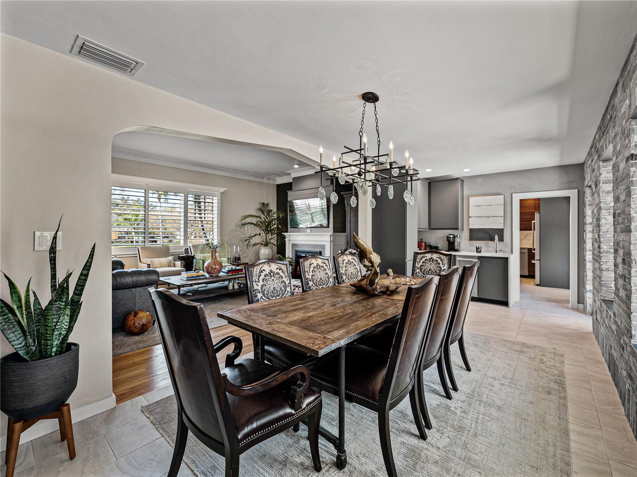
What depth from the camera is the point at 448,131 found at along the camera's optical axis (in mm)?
3523

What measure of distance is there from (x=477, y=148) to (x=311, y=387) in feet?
13.0

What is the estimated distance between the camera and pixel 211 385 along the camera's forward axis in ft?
3.73

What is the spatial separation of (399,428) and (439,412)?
14.2 inches

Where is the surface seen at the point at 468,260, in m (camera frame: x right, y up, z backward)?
(2.75, -0.40, -5.54)

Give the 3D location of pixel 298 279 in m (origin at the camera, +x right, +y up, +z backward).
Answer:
(-0.44, -0.93, -6.82)

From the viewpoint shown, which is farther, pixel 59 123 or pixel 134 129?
pixel 134 129

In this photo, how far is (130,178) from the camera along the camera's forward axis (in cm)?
574

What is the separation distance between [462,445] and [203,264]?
5.15 meters

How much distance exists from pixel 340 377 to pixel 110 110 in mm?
2361

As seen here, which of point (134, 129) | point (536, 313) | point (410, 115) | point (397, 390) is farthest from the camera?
point (536, 313)

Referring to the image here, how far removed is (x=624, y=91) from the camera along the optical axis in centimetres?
207

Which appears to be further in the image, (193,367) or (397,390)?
(397,390)

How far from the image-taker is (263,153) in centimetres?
550

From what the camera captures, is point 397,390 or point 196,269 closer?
point 397,390

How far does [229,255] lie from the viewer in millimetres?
7314

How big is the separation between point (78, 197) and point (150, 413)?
154cm

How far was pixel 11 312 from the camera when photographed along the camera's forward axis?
1.61 metres

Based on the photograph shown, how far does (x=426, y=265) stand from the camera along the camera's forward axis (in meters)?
3.77

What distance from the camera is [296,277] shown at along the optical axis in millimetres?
7246

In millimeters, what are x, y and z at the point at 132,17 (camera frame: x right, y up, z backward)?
(-1021, 1215, -1665)

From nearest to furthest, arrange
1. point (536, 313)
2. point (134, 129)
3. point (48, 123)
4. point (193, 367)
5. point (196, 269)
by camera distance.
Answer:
point (193, 367)
point (48, 123)
point (134, 129)
point (536, 313)
point (196, 269)

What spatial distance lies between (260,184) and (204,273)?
11.2ft
